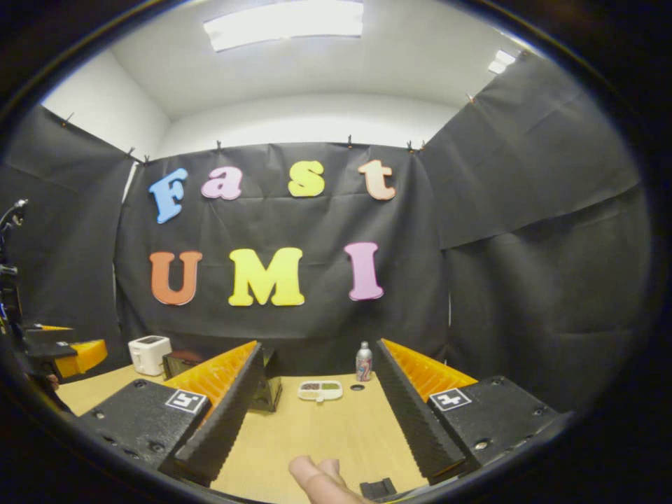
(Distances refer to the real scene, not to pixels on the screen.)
Based on this photo, what's the distance between the point at <241, 273> and the point at <332, 302>? -> roughly 46.3 centimeters
Going by depth from the camera, is the point at <372, 129> the nearer one relative to the point at <253, 275>? (Y/N) -> N
Report the depth value at the point at <311, 106>. -> roughly 149.5 centimeters
depth of the point at <220, 164> -> roughly 108.3 centimeters
Please tell me whether the point at <407, 127> or the point at <241, 273> is farther from the camera. -> the point at <407, 127>
Work out how far the point at <332, 302> is from the camera's viewpoint. -> roughly 103.4 centimeters
